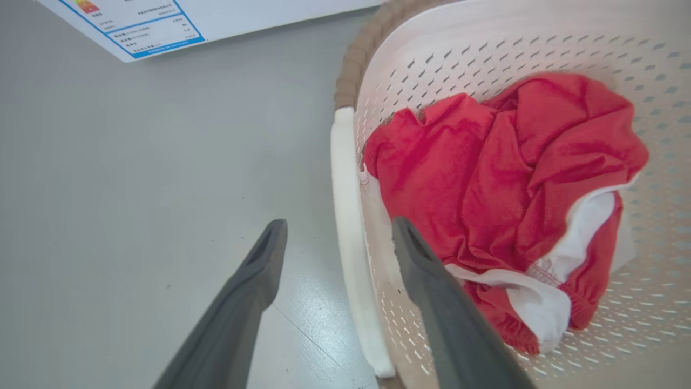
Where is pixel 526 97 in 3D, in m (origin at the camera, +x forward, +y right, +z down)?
(0.189, 0.133, -0.080)

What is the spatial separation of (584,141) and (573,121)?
18 mm

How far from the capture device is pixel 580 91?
17.9cm

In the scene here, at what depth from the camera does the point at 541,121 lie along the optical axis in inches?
7.37

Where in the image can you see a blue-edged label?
(140, 29)

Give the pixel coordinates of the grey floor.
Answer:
(135, 189)

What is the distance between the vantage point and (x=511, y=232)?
0.652 ft

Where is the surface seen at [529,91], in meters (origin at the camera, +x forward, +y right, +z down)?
(0.188, 0.134, -0.084)

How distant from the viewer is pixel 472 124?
206 millimetres

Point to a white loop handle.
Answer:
(347,216)

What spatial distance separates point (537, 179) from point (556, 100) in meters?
0.06

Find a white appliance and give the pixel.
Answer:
[243, 13]

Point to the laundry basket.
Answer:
[485,48]

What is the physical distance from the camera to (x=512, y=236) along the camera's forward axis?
0.20 m

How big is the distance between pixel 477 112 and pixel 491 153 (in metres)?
0.04

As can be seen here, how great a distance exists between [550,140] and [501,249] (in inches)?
3.40

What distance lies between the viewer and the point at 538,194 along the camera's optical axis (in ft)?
0.62

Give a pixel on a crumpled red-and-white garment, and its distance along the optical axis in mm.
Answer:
[502,178], 201 mm

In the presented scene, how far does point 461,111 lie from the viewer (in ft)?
0.67

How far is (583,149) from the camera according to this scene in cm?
17.2
